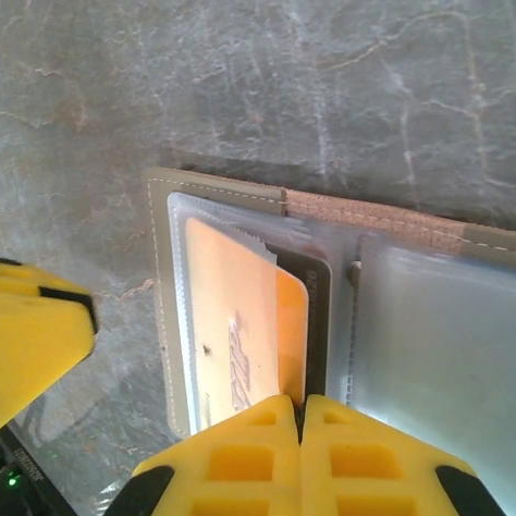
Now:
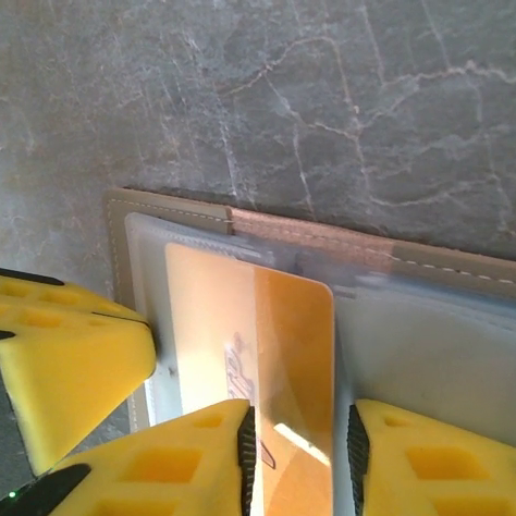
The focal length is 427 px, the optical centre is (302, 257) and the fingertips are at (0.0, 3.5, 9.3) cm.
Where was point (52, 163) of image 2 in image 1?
[106, 139]
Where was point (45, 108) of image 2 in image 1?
[105, 81]
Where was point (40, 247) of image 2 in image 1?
[78, 226]
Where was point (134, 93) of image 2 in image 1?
[216, 67]
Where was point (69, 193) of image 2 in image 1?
[121, 170]
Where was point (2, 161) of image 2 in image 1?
[46, 136]
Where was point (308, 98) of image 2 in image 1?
[425, 74]
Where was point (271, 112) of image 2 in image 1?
[379, 89]
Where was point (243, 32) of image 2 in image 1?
[356, 5]
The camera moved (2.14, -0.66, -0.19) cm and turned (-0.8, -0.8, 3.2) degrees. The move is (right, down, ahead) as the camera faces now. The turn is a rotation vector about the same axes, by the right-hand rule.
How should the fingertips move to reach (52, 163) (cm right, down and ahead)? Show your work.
Match in image 1: (106, 139)
Lens distortion: small
With the camera's turn undone = (106, 139) rotated by (0.8, 0.8, -3.2) degrees = (106, 144)
Shift in x = 106 − 52 = 54 px
Pixels from centre = 106 − 302 = -196 px
Depth = (focal length × move right − pixels from centre × move ahead) / shift = (427 × 2.14 − (-196) × (-0.19)) / 54 = (913.78 − 37.24) / 54 = 876.54 / 54 = 16.2 cm
Right of the camera = (x − centre x) × depth / focal length = (52 − 302) × 16.2 / 427 = -9.5 cm
Down from the camera = (y − centre y) × depth / focal length = (163 − 257) × 16.2 / 427 = -3.6 cm
From the fingertips = (right, down, depth) − fingertips = (-9.5, -3.6, 16.2) − (0.0, 3.5, 9.3) = (-9.5, -7.1, 6.9) cm
Between the fingers? no
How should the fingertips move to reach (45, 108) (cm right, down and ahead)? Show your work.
Match in image 1: (105, 81)
Lens distortion: small
With the camera's turn undone = (105, 81) rotated by (0.8, 0.8, -3.2) degrees = (101, 86)
Shift in x = 101 − 45 = 56 px
Pixels from centre = 101 − 302 = -201 px
Depth = (focal length × move right − pixels from centre × move ahead) / shift = (427 × 2.14 − (-201) × (-0.19)) / 56 = (913.78 − 38.19) / 56 = 875.59 / 56 = 15.6 cm
Right of the camera = (x − centre x) × depth / focal length = (45 − 302) × 15.6 / 427 = -9.4 cm
Down from the camera = (y − centre y) × depth / focal length = (108 − 257) × 15.6 / 427 = -5.4 cm
From the fingertips = (right, down, depth) − fingertips = (-9.4, -5.4, 15.6) − (0.0, 3.5, 9.3) = (-9.4, -8.9, 6.3) cm
Between the fingers? no
